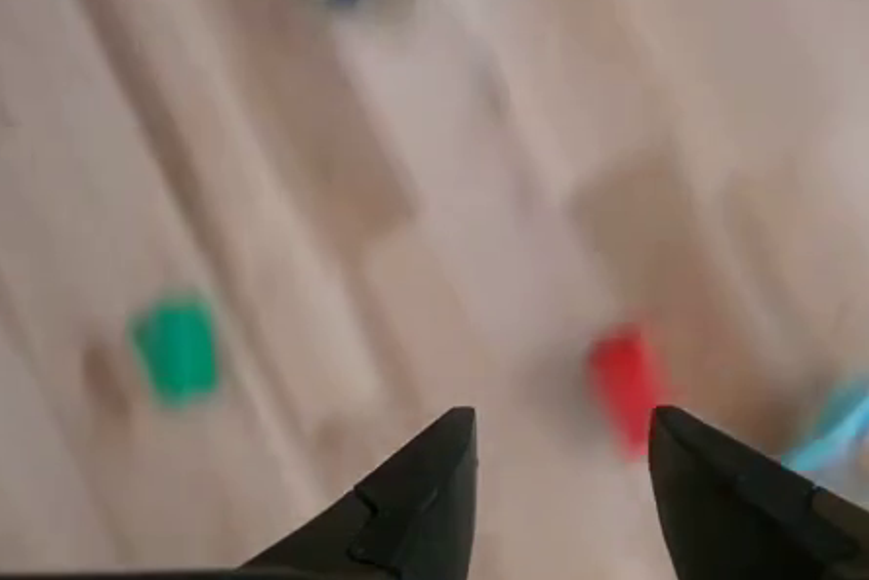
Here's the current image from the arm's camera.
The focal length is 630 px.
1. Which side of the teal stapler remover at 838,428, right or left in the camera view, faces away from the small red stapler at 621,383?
right
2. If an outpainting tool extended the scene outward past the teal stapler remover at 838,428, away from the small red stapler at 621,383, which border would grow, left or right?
right
